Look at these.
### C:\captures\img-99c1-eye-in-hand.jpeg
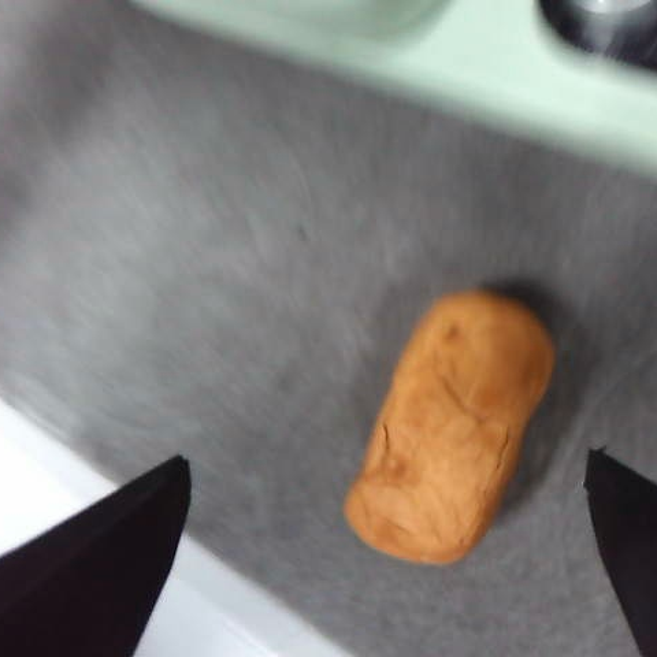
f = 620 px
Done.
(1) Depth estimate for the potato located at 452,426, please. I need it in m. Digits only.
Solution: 0.185
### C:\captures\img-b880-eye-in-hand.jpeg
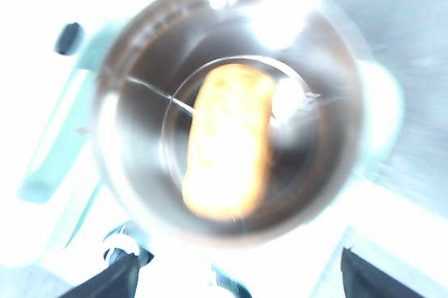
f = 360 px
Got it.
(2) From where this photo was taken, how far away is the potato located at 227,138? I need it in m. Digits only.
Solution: 0.201
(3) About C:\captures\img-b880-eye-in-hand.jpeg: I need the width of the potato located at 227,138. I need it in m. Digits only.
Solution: 0.048
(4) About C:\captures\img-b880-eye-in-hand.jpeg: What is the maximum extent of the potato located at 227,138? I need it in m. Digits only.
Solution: 0.091
